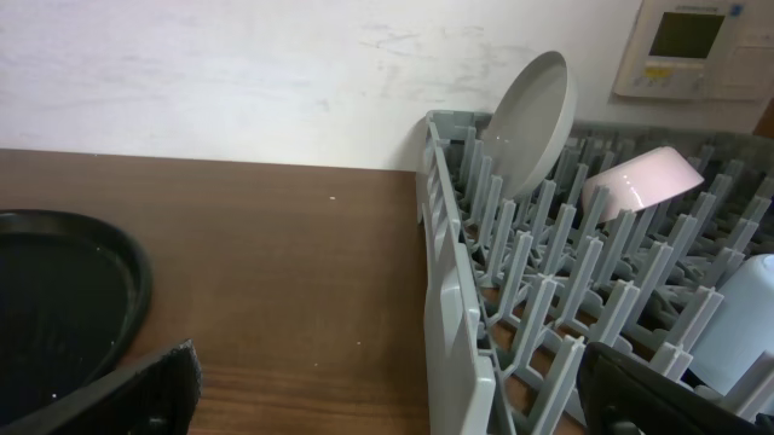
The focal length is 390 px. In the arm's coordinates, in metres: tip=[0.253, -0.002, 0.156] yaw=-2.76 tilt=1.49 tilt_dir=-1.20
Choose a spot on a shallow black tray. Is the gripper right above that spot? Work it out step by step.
Shallow black tray: pixel (74, 264)
Spot straight below the gripper: below the picture
Gap right in the picture ≈ -0.291 m
Gap up in the picture ≈ 0.236 m
Picture right, in the arm's axes = (cos(yaw), sin(yaw)) = (cos(-2.76), sin(-2.76)) = (-0.928, -0.372)
Picture up, in the arm's axes = (-sin(yaw), cos(yaw)) = (0.372, -0.928)
Move = gap right × picture right + gap up × picture up = -0.291 × (-0.928, -0.372) + 0.236 × (0.372, -0.928) = (0.358, -0.111) m
Goal = tip + move = (0.253, -0.002) + (0.358, -0.111) = (0.611, -0.113) m
Length of the move = √(0.358² + (-0.111)²) = 0.375 m
Lined up (within 0.02 m)? 0.375 ≥ 0.02, so no
